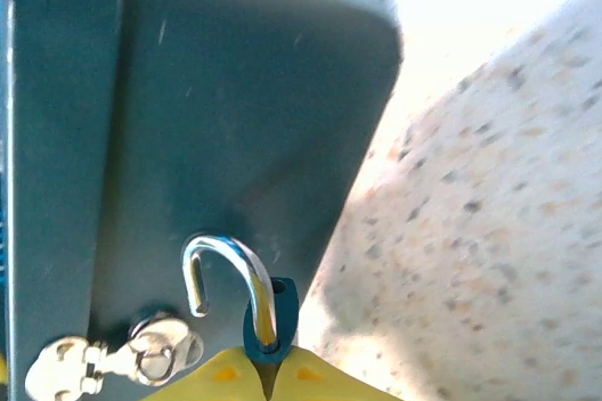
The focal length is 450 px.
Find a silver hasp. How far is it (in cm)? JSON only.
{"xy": [114, 362], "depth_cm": 10.0}
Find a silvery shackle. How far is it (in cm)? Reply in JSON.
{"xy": [250, 264], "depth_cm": 8.6}
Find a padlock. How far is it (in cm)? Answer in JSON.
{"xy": [271, 321], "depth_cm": 8.7}
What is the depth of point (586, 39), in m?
0.065
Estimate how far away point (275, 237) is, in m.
0.104
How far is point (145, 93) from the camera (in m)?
0.072
